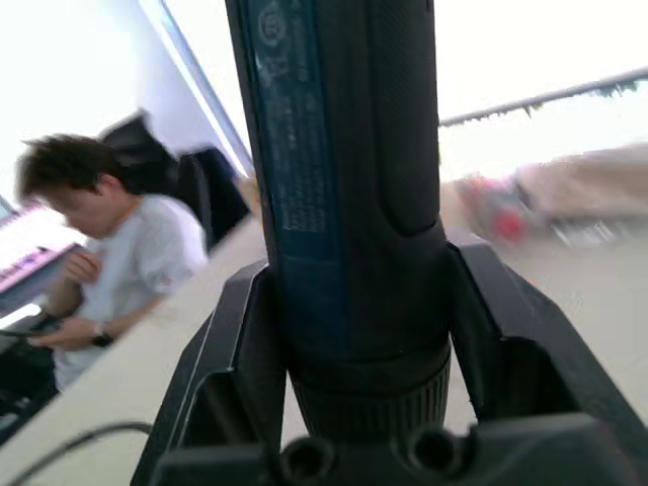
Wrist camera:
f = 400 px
Find the distance between point (150, 280) and the camera.
A: 0.233 m B: 1.012 m C: 0.485 m D: 2.113 m
=> B
how far away is point (305, 34) from point (395, 176)
(Unit: meters)
=> 0.026 m
distance point (139, 216) and point (477, 246)
A: 0.641 m B: 0.386 m C: 1.064 m
=> C
Measure the straight-line distance from point (367, 271) to point (150, 280).
A: 1.052 m B: 0.119 m C: 0.246 m D: 0.509 m
=> A
